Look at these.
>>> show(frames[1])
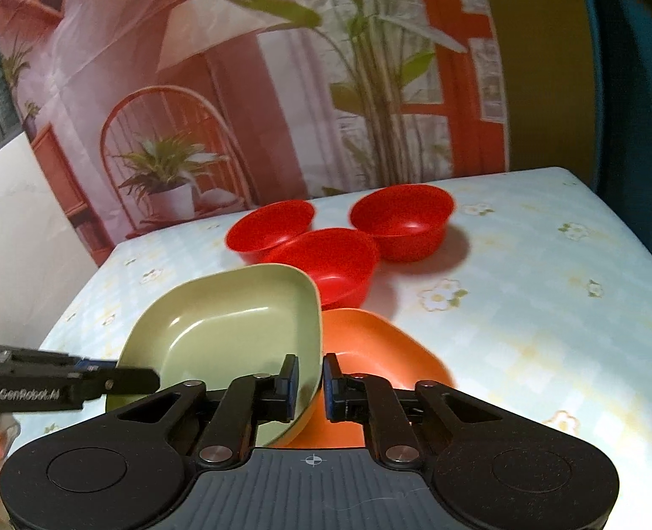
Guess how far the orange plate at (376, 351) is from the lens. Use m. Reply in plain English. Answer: The depth of the orange plate at (376, 351) is 0.233 m.
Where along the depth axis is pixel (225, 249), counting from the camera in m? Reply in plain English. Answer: In this image, the depth of pixel (225, 249) is roughly 0.467 m.
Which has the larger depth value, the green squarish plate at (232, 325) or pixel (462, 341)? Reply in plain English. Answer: Between the green squarish plate at (232, 325) and pixel (462, 341), the object deeper in the scene is pixel (462, 341).
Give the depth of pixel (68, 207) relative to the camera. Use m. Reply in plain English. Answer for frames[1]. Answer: The camera depth at pixel (68, 207) is 0.764 m.
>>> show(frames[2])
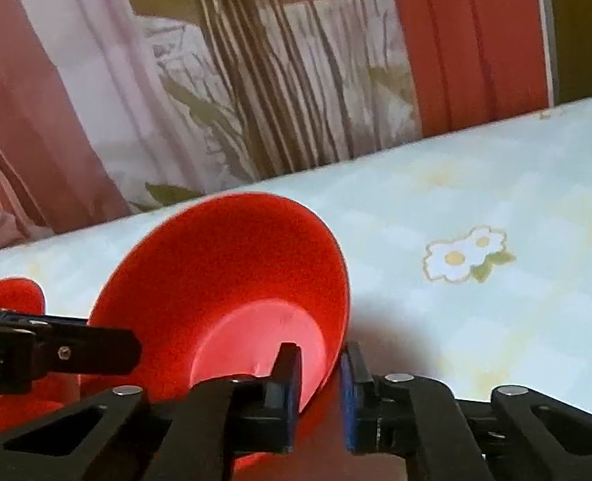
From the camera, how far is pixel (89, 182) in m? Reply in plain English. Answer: Pixel (89, 182) appears at a camera distance of 0.477 m.
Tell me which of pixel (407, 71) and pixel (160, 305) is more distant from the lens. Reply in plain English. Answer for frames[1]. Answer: Of pixel (407, 71) and pixel (160, 305), the more distant from the viewpoint is pixel (407, 71).
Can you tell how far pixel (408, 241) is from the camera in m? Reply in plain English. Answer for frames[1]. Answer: The camera is separated from pixel (408, 241) by 0.297 m.
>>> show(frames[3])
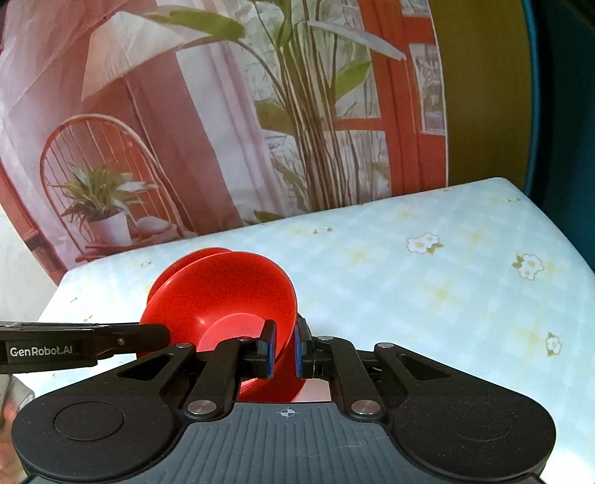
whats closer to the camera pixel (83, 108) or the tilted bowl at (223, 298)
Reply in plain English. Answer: Looking at pixel (83, 108) and the tilted bowl at (223, 298), what sits nearer the lens is the tilted bowl at (223, 298).
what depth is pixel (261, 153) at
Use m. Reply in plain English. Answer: Pixel (261, 153) sits 0.436 m from the camera.
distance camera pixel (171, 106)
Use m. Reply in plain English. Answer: The distance from the camera to pixel (171, 106) comes out to 0.381 m.
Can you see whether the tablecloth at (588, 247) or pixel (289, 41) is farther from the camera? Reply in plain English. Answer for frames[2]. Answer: In terms of distance to the camera, between the tablecloth at (588, 247) and pixel (289, 41) the larger belongs to pixel (289, 41).
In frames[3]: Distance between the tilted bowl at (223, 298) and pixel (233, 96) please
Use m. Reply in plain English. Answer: distance from the tilted bowl at (223, 298) to pixel (233, 96) is roughly 0.332 m
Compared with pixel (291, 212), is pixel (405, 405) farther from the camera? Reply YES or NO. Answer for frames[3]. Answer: NO
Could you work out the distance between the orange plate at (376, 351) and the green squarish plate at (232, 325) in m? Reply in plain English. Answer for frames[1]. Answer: Taking depth into account, the orange plate at (376, 351) and the green squarish plate at (232, 325) are 0.109 m apart.
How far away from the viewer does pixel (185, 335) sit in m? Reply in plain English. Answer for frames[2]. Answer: The distance from the camera to pixel (185, 335) is 0.204 m.
